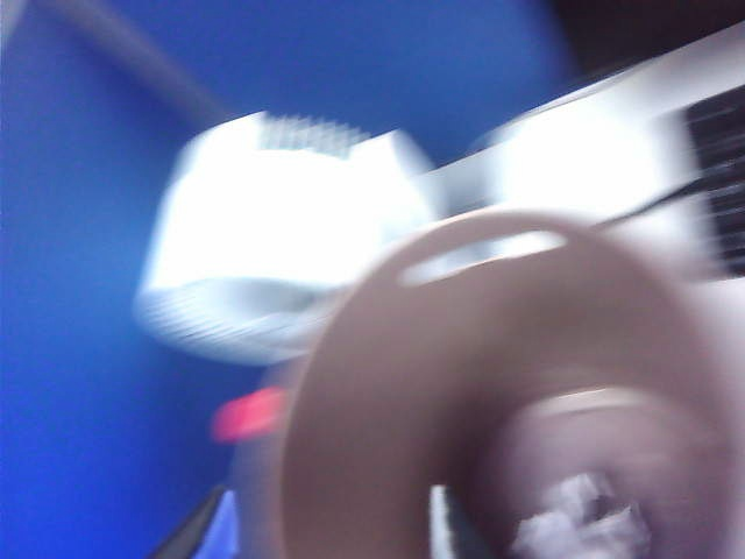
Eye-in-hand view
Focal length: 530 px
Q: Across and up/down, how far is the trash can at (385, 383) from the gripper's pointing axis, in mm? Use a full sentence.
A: To center the trash can at (385, 383) on the tool axis, the gripper moves 10 mm to the right and 124 mm down.
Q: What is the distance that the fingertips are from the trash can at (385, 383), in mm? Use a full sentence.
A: Distance from the claw tips to the trash can at (385, 383) is estimated at 217 mm.
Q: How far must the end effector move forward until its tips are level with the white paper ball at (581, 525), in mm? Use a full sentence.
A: Projected onto the approach axis, the distance from the fingertips to the white paper ball at (581, 525) comes to 169 mm.
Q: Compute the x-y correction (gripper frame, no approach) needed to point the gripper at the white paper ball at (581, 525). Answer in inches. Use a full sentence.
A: To center the white paper ball at (581, 525) on the tool axis, the gripper moves 5.6 in to the right and 9.3 in down.
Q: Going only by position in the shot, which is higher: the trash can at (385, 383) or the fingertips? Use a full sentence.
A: The trash can at (385, 383) is higher in the shot.
